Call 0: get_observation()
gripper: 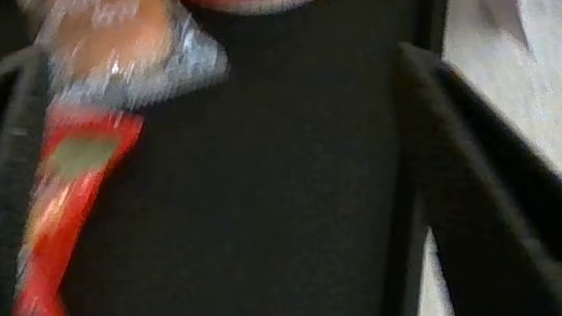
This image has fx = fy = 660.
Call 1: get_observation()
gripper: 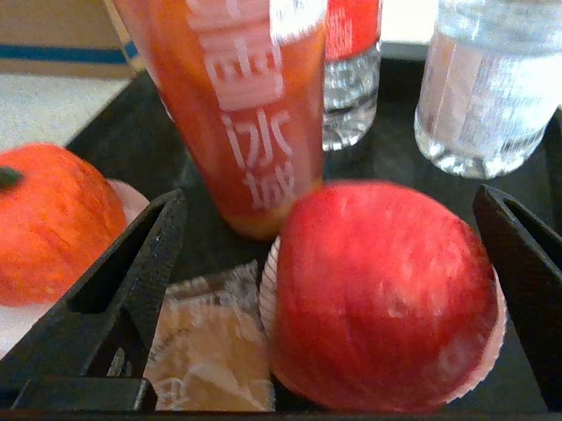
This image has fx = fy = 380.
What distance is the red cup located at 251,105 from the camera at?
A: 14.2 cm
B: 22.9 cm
A

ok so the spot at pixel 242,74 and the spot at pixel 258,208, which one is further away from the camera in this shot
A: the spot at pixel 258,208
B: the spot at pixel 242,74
A

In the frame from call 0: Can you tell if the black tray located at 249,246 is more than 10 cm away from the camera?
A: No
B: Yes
B

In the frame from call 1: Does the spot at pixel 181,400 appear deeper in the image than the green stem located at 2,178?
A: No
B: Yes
A

